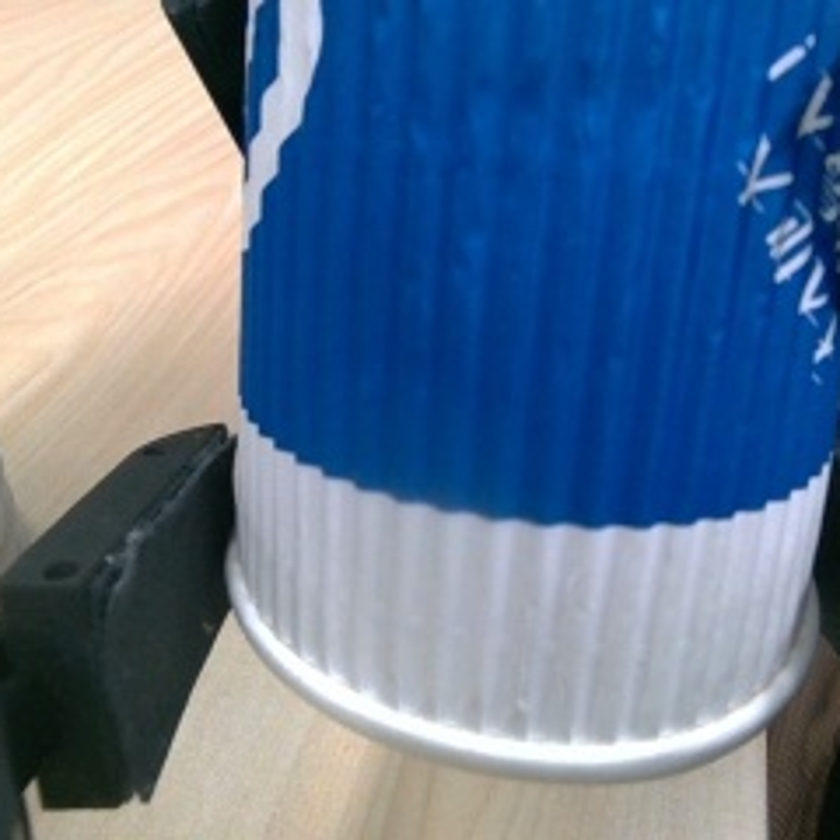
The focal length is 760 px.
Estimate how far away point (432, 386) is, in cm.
5.6
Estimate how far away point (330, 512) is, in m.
0.062
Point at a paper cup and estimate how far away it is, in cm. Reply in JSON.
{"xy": [551, 180], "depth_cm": 5.0}
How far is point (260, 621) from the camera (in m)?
0.074
